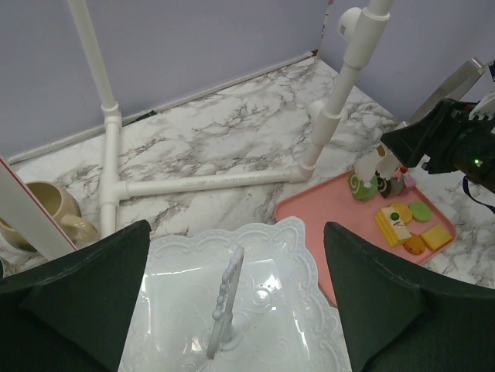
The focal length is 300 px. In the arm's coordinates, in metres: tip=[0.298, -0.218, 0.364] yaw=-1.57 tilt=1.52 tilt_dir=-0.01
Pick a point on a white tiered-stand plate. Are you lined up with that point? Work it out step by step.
White tiered-stand plate: at (289, 325)
Spot straight below the gripper: (217, 352)
Error right in the picture ≈ 0.045 m
Error up in the picture ≈ -0.023 m (measured in the arm's xy plane; from this camera angle, the point appears above the landing spot)
Picture right, in the arm's axes = (cos(yaw), sin(yaw)) = (cos(-1.57), sin(-1.57)) = (0.001, -1.000)
Picture up, in the arm's axes = (-sin(yaw), cos(yaw)) = (1.000, 0.001)
Move = error right · picture right + error up · picture up = 0.045 · (0.001, -1.000) + (-0.023) · (1.000, 0.001) = (-0.023, -0.045) m
New position = tip + move = (0.298, -0.218) + (-0.023, -0.045) = (0.275, -0.263) m
Length of the move = √((-0.023)² + (-0.045)²) = 0.051 m
Lined up (within 0.02 m)? 0.051 ≥ 0.02, so no
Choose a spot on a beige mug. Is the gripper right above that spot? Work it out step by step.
Beige mug: at (60, 204)
Spot straight below the gripper: (217, 352)
Error right in the picture ≈ -0.236 m
Error up in the picture ≈ 0.168 m
Picture right, in the arm's axes = (cos(yaw), sin(yaw)) = (cos(-1.57), sin(-1.57)) = (0.001, -1.000)
Picture up, in the arm's axes = (-sin(yaw), cos(yaw)) = (1.000, 0.001)
Move = error right · picture right + error up · picture up = -0.236 · (0.001, -1.000) + 0.168 · (1.000, 0.001) = (0.168, 0.236) m
New position = tip + move = (0.298, -0.218) + (0.168, 0.236) = (0.466, 0.018) m
Length of the move = √(0.168² + 0.236²) = 0.290 m
Lined up (within 0.02 m)? 0.290 ≥ 0.02, so no
